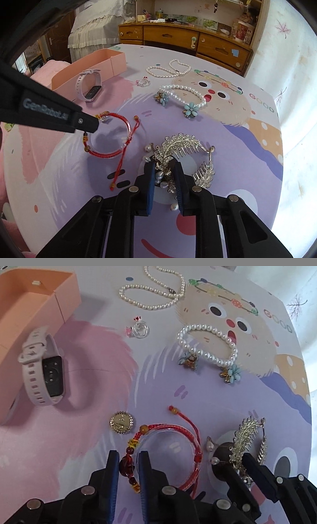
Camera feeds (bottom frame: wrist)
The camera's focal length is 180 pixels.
Estimate depth: the gold round brooch at (120, 422). [cm] Tell me briefly. 15.4 cm or so.
Measure how far the patterned tablecloth at (17, 465) and the gold round brooch at (120, 422) are from each other. [cm] Tell me briefly. Estimated: 11.1 cm.
what is distance of the patterned tablecloth at (17, 465) to the camera
[cm] Tell me briefly. Approximately 12.0 cm.
Looking at this photo, what's the depth of the surface at (70, 267)? [cm] Tell me briefly. Close to 20.6 cm.
Which is the more faraway one, the surface at (186, 323) or the surface at (213, 469)? Answer in a sentence. It would be the surface at (186, 323).
24 cm: is the surface at (16, 490) farther than that from the camera? No.
The surface at (24, 277) — depth? [cm] Tell me briefly. 14.8 cm from the camera.
How far is the surface at (25, 373) from me, looking through this camera? [cm] Tell me briefly. Looks like 9.9 cm.
